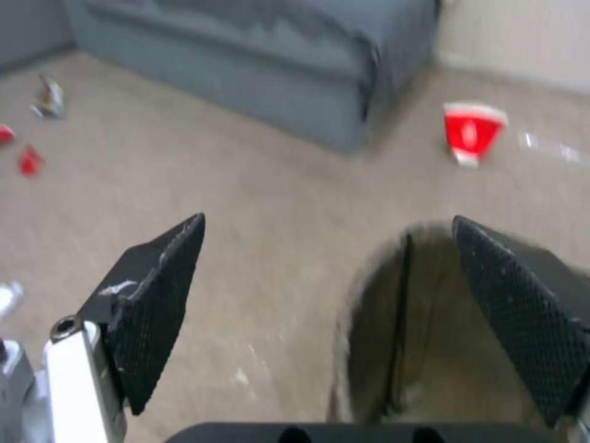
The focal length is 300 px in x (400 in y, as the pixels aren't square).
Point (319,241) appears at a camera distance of 65.9 centimetres.
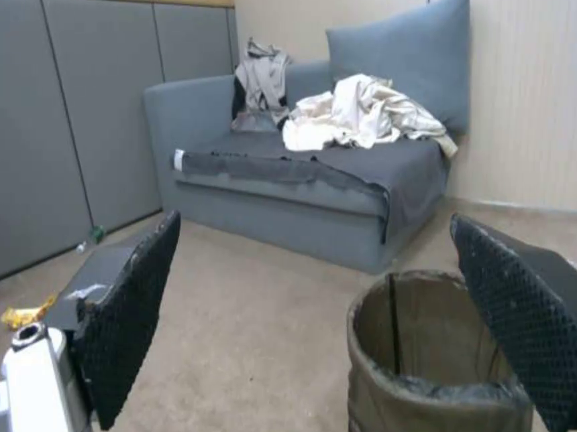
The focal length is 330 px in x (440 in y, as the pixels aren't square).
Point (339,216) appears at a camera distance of 116.2 centimetres.
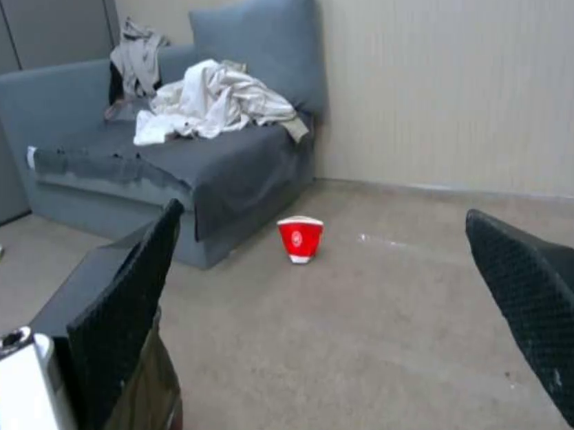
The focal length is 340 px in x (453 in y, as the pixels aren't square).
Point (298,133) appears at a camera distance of 136.7 centimetres.
